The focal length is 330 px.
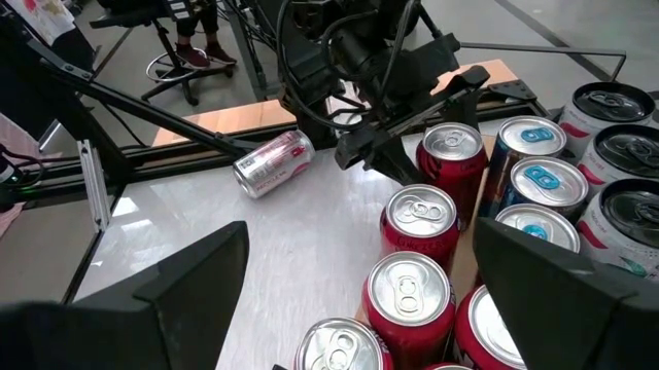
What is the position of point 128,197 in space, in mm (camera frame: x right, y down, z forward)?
(-352, 25, 582)

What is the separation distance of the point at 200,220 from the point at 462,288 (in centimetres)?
38.5

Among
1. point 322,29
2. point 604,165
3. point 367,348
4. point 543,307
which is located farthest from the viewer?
point 322,29

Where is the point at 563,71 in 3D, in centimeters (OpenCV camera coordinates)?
(141.0, -67.2, 196.1)

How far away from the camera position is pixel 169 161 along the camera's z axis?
618 mm

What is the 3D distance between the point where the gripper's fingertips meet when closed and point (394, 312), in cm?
12.6

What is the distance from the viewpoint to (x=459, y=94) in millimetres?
341

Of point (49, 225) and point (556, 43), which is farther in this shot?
point (556, 43)

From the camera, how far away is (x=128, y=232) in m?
0.525

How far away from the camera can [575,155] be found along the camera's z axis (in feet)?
0.904

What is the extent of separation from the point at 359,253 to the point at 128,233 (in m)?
0.371

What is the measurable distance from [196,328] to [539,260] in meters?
0.081

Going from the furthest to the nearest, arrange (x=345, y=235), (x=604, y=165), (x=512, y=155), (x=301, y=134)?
(x=301, y=134) > (x=345, y=235) > (x=512, y=155) > (x=604, y=165)

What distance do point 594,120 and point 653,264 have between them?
0.119 meters

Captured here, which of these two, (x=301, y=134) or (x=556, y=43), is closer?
(x=301, y=134)

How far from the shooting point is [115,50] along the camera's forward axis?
10.768ft

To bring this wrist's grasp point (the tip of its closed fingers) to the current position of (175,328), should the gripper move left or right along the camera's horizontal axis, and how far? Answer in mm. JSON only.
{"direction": "left", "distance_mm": 39}

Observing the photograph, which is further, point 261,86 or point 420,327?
point 261,86

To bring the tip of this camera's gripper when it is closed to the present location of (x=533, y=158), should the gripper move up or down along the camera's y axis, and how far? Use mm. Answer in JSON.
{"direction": "up", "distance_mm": 39}

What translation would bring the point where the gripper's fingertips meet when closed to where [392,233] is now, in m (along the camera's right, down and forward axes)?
(0.040, 0.020, 0.149)

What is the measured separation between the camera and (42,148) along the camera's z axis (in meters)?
2.120

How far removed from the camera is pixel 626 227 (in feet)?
0.643

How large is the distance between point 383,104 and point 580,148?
0.168m

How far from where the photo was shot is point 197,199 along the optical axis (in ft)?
1.804

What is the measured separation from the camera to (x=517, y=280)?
0.087m

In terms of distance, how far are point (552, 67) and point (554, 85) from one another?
8.50 inches

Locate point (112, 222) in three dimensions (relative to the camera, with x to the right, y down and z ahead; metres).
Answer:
(-0.356, 0.064, 0.546)
